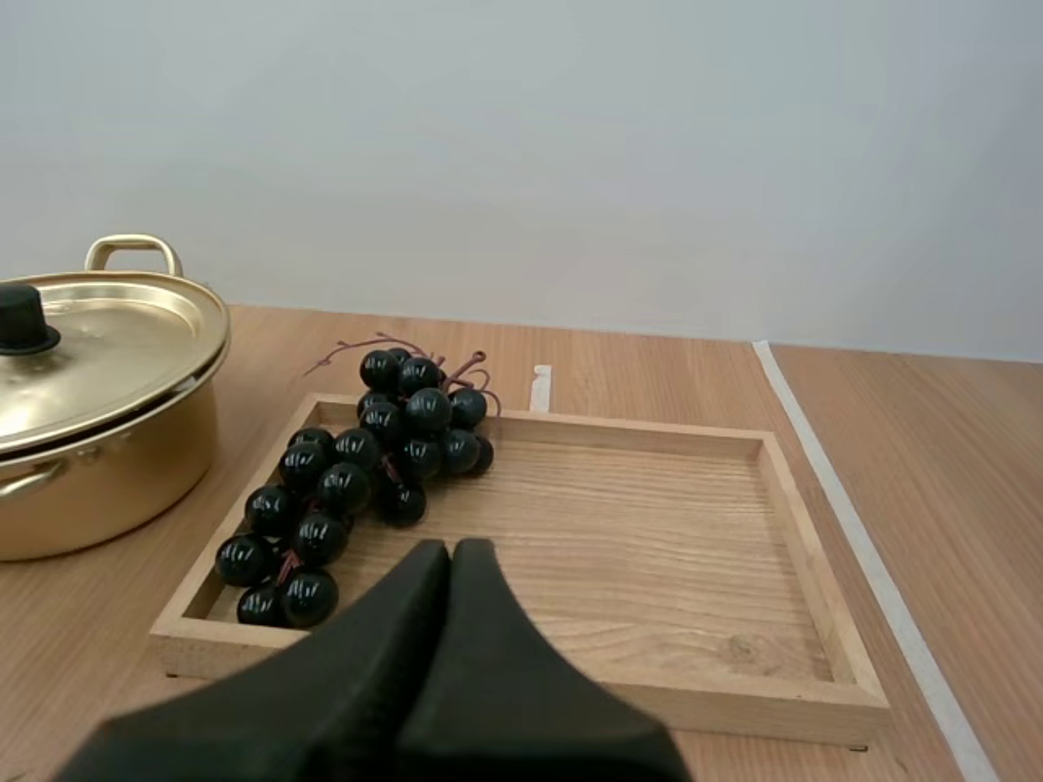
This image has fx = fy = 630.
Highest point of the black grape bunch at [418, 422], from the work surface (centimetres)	6.1
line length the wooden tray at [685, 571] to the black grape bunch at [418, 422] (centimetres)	13.6
